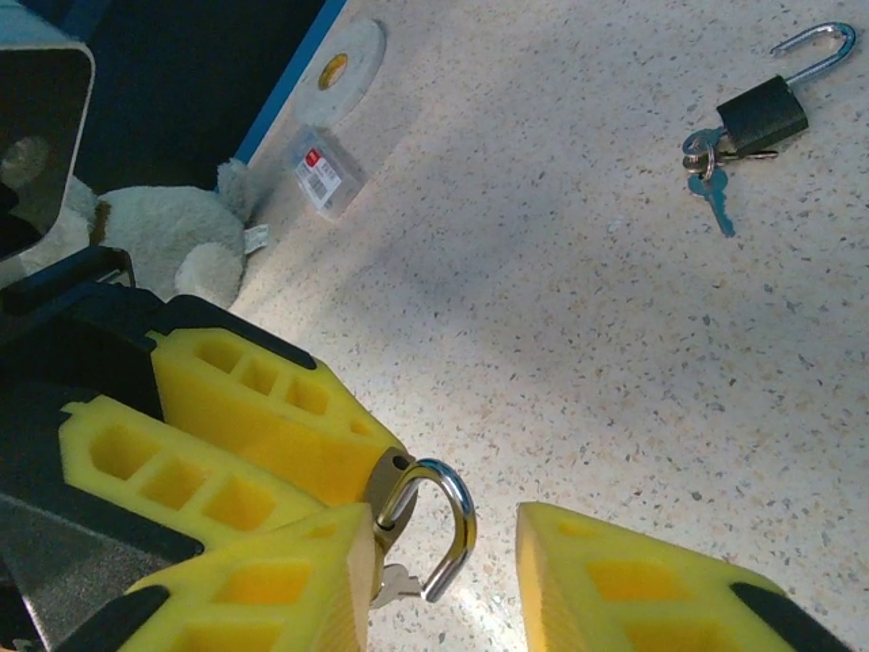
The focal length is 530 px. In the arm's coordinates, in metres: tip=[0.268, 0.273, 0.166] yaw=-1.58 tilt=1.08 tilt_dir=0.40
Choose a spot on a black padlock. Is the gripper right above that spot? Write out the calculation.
Black padlock: pixel (758, 118)
Going straight down, the gripper lands at: (452, 530)
Gap right in the image ≈ 0.075 m
Gap up in the image ≈ 0.181 m
Image right, in the arm's axes = (cos(yaw), sin(yaw)) = (cos(-1.58), sin(-1.58)) = (-0.009, -1.000)
Image up, in the arm's axes = (-sin(yaw), cos(yaw)) = (1.000, -0.009)
Move = gap right × image right + gap up × image up = 0.075 × (-0.009, -1.000) + 0.181 × (1.000, -0.009) = (0.180, -0.077) m
Target = tip + move = (0.268, 0.273) + (0.180, -0.077) = (0.448, 0.196) m
Length of the move = √(0.180² + (-0.077)²) = 0.196 m
Lined up (within 0.02 m)? 0.196 ≥ 0.02, so no
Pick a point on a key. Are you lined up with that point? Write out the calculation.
Key: pixel (397, 584)
Going straight down, the gripper lands at: (452, 530)
Gap right in the image ≈ -0.046 m
Gap up in the image ≈ -0.006 m
Image right, in the arm's axes = (cos(yaw), sin(yaw)) = (cos(-1.58), sin(-1.58)) = (-0.009, -1.000)
Image up, in the arm's axes = (-sin(yaw), cos(yaw)) = (1.000, -0.009)
Move = gap right × image right + gap up × image up = -0.046 × (-0.009, -1.000) + (-0.006) × (1.000, -0.009) = (-0.006, 0.046) m
Target = tip + move = (0.268, 0.273) + (-0.006, 0.046) = (0.262, 0.319) m
Length of the move = √((-0.006)² + 0.046²) = 0.046 m
Lined up (within 0.02 m)? 0.046 ≥ 0.02, so no
